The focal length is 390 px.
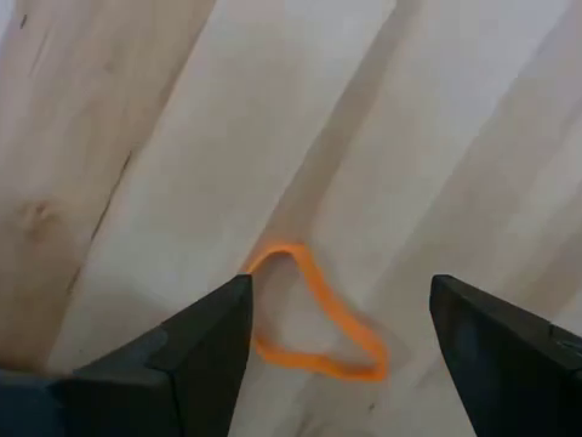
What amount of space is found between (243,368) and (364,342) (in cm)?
7.2

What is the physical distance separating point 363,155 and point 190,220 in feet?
0.20

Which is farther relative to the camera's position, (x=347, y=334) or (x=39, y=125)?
(x=347, y=334)

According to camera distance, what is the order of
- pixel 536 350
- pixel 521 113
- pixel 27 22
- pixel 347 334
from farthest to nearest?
pixel 347 334, pixel 521 113, pixel 27 22, pixel 536 350

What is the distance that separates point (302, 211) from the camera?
0.434ft

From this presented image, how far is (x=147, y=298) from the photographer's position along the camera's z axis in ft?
0.45

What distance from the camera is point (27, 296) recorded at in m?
0.13

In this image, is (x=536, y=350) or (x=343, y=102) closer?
(x=536, y=350)

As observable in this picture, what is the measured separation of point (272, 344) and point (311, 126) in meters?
0.08

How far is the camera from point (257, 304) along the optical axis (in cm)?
14.3

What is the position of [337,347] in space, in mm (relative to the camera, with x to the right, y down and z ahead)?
(18, 51, 153)

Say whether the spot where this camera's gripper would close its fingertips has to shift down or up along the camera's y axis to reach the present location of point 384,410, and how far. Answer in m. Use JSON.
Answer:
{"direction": "down", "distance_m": 0.064}

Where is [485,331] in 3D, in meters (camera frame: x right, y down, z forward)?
(0.039, 0.023, 0.077)

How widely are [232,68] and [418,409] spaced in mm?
158

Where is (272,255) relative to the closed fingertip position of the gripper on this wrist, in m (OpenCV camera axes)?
(-0.021, -0.007, 0.028)

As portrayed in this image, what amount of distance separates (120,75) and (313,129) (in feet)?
0.19

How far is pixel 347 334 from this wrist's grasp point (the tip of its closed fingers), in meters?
0.05

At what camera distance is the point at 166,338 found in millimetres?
69

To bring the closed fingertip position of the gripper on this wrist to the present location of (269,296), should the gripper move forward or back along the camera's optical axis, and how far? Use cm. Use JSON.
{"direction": "forward", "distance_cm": 3.3}

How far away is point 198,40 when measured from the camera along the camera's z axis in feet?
0.37

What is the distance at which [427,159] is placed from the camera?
0.13 m

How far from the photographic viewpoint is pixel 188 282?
137 millimetres

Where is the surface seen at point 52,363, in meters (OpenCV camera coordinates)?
(-0.085, 0.052, 0.142)

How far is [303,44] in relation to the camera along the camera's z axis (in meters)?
0.12

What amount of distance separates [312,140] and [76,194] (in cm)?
7.4

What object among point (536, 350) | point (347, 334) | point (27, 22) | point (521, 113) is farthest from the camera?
point (347, 334)

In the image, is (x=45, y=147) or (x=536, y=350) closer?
(x=536, y=350)
